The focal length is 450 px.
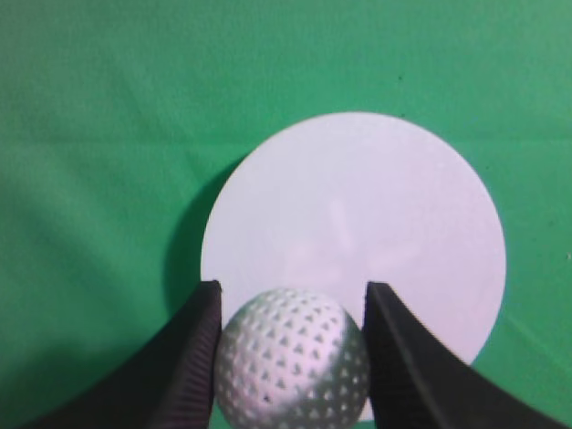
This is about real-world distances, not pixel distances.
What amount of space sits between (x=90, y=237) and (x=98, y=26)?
0.093 metres

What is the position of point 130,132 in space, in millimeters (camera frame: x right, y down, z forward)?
(-68, -36, 196)

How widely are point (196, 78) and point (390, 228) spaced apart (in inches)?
4.04

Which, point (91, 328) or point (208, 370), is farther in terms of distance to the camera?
point (91, 328)

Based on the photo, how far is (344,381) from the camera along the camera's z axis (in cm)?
9.8

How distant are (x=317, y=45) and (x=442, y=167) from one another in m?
0.071

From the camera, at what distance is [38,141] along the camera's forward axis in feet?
0.662

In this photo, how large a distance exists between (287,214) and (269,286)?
0.029m

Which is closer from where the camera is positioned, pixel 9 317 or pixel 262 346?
pixel 262 346

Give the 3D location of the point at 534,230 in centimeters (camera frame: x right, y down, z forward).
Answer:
(9.5, 0.6, 17.4)

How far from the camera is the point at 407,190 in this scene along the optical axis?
0.172 m

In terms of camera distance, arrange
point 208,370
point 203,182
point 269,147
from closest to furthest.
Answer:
point 208,370
point 269,147
point 203,182

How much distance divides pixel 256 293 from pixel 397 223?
61 mm

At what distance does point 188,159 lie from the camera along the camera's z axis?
19.2 cm

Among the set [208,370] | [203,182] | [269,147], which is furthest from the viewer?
[203,182]

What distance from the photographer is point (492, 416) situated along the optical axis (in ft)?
0.214

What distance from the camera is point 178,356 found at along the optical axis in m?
0.082

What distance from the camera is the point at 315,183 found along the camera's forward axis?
0.174 meters

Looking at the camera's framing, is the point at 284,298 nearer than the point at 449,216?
Yes

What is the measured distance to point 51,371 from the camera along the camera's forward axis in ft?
0.667

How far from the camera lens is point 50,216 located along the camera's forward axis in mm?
202

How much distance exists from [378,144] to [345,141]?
0.50 inches

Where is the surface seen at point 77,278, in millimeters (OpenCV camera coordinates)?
(-92, 28, 201)
